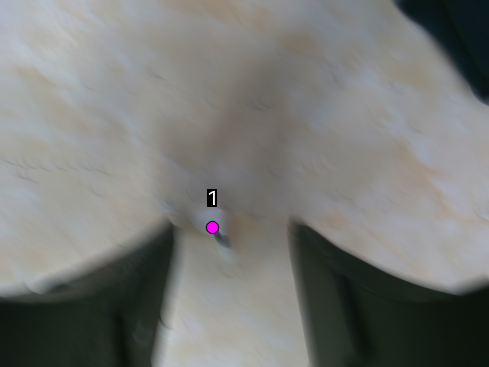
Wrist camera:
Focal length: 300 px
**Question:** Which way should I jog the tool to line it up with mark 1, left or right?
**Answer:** That's left.

